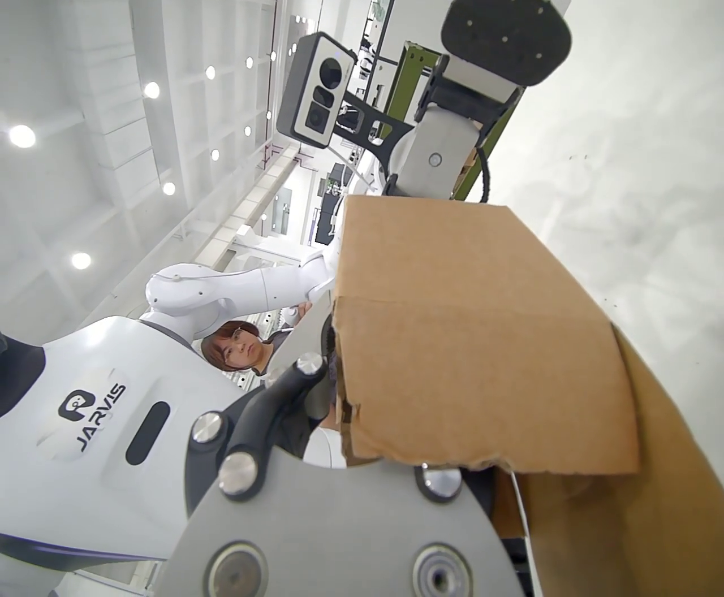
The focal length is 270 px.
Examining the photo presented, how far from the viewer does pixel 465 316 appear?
0.07 meters

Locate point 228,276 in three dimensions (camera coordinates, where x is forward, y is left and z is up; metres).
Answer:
(0.493, 0.225, 0.017)

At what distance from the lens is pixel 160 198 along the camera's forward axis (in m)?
4.74

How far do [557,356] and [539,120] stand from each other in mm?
436

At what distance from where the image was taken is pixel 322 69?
0.17 m

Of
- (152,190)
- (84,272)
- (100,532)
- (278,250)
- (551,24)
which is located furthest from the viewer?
(278,250)

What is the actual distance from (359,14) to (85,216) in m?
6.08

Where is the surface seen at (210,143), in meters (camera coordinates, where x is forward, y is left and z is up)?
(5.270, 2.796, 2.823)

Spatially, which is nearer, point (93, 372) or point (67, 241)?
point (93, 372)

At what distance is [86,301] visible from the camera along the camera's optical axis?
3.98m

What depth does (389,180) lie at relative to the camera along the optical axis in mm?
183

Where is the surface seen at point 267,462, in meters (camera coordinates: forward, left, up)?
(0.060, 0.019, -0.041)

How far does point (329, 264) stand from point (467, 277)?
0.42 meters

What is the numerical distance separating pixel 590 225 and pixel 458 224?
24.0cm

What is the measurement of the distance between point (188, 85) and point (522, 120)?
6000 millimetres

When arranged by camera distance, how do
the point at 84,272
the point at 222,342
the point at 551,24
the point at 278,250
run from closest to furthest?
the point at 551,24 < the point at 222,342 < the point at 84,272 < the point at 278,250

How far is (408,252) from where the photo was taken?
91mm

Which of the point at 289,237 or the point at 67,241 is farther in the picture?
the point at 289,237

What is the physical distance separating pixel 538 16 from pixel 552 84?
345 millimetres

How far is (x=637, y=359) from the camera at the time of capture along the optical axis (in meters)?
0.06

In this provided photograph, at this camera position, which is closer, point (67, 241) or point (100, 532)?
point (100, 532)

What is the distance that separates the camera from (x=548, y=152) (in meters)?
0.33

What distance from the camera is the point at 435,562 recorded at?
42 millimetres
